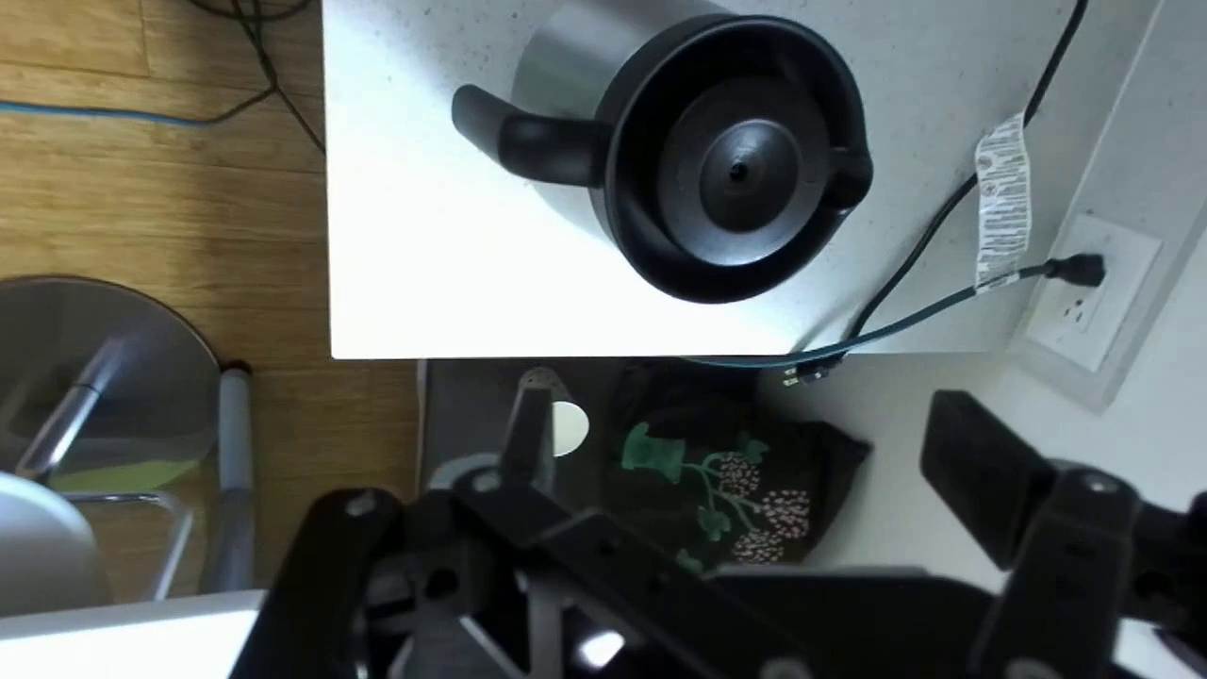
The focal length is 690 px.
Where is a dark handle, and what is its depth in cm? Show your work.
Location: (551, 149)
Endpoints: (517, 174), (535, 115)
Size in pixels = sqrt((535 - 517)**2 + (174 - 115)**2) = 62 px
True size ~ 2.6 cm
Distance from the camera = focal length * true size / size in pixels = 690 * 2.6 / 62 = 28.9 cm
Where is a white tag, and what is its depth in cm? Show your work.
Location: (1003, 163)
Endpoints: (1003, 123), (1004, 275)
Size in pixels = sqrt((1004 - 1003)**2 + (275 - 123)**2) = 152 px
True size ~ 12.2 cm
Distance from the camera = focal length * true size / size in pixels = 690 * 12.2 / 152 = 55.4 cm
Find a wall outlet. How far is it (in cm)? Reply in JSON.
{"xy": [1079, 314], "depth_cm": 60.1}
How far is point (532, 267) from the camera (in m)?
0.493
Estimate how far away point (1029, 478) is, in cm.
12.5
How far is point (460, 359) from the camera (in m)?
0.952
